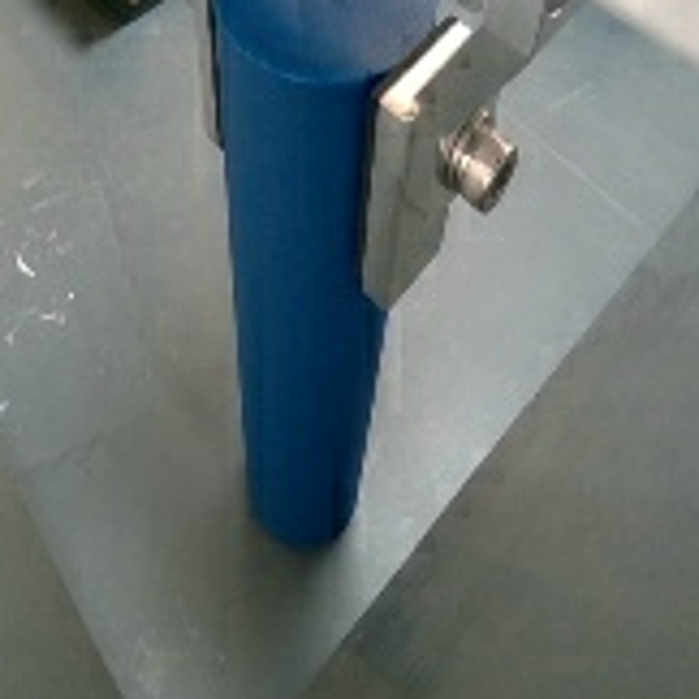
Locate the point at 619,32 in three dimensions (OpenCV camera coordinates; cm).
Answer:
(14.0, -12.5, 35.9)

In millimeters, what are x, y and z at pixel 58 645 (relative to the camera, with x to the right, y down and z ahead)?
(-85, 65, 192)

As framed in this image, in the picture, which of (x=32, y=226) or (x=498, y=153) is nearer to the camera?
(x=498, y=153)

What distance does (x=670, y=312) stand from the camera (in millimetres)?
243

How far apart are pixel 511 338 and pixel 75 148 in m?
0.204

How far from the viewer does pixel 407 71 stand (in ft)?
0.357

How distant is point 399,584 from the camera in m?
0.215

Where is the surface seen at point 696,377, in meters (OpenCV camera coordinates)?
(0.102, 0.006, 0.209)

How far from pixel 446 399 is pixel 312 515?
0.235 feet

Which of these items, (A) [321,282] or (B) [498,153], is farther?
(A) [321,282]

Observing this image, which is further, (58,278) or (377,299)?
(58,278)

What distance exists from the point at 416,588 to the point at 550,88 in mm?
213

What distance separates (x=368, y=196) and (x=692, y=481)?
0.364ft

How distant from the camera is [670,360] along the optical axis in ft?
0.731

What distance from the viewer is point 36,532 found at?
0.213 metres

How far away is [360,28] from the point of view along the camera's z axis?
0.114m

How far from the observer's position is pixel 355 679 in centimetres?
19.3

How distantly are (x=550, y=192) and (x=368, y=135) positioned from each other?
21.2 cm

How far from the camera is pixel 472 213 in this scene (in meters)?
0.300

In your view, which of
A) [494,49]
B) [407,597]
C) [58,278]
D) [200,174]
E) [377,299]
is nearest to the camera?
[494,49]

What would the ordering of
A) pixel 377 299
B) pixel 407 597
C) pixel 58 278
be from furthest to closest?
pixel 58 278
pixel 407 597
pixel 377 299

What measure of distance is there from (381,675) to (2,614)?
109 millimetres

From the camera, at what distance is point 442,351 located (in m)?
0.268
